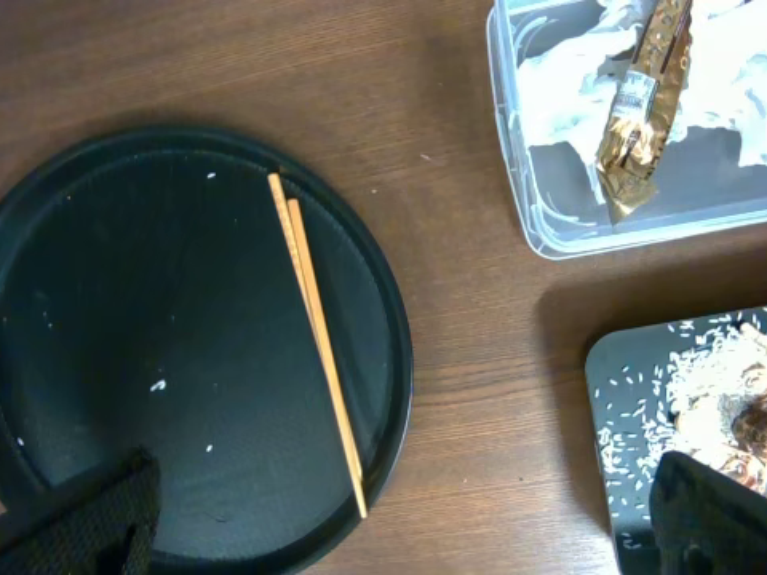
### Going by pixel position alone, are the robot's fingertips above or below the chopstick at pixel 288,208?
Below.

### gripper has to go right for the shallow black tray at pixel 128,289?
No.

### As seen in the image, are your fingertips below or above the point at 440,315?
Below.

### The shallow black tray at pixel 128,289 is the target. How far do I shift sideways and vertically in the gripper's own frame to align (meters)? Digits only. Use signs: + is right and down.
-0.219, 0.101

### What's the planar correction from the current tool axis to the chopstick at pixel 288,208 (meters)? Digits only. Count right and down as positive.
-0.088, 0.037

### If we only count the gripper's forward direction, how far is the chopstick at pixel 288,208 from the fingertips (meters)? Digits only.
0.304

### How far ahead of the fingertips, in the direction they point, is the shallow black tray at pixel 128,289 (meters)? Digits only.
0.296

